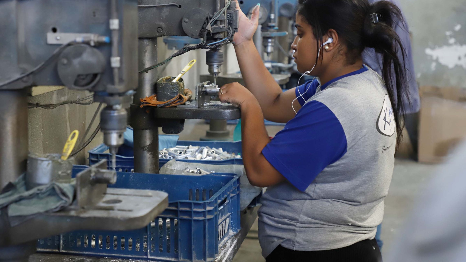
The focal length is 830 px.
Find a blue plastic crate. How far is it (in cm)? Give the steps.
Pixel: (128, 158)
Edges: (88, 159), (240, 149)
Span in the image = sqrt((240 - 88)^2 + (159 - 149)^2) = 152 px
True span: about 51.9 cm
Distance = focal length * true span / span in the image = 830 * 51.9 / 152 = 283.4 cm
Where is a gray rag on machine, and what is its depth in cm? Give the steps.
Pixel: (232, 169)
Edges: (167, 162), (260, 190)
Span in the image = sqrt((260 - 167)^2 + (190 - 162)^2) = 97 px
True span: about 30.9 cm
Distance = focal length * true span / span in the image = 830 * 30.9 / 97 = 264.4 cm
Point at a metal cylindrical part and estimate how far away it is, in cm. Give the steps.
Pixel: (151, 133)
Edges: (145, 172), (148, 38)
Span in the image = sqrt((148 - 145)^2 + (172 - 38)^2) = 134 px
True span: about 41.8 cm
Distance = focal length * true span / span in the image = 830 * 41.8 / 134 = 258.9 cm
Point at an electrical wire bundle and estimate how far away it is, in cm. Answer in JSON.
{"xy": [202, 43], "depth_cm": 250.2}
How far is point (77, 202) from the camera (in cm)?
191.7
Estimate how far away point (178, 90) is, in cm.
259.0
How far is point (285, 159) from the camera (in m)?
2.368
